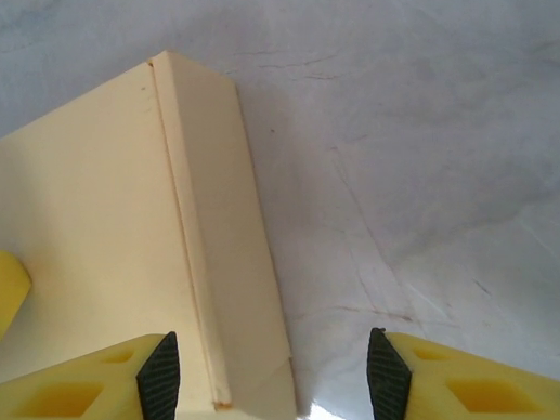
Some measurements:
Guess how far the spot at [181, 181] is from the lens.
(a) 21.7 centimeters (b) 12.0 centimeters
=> (b) 12.0 centimeters
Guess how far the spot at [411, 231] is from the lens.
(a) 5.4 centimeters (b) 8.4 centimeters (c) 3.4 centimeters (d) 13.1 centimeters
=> (d) 13.1 centimeters
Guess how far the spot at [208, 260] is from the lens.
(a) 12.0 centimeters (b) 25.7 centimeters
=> (a) 12.0 centimeters
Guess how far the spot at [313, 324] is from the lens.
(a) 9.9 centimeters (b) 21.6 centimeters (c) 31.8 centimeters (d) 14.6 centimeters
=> (d) 14.6 centimeters
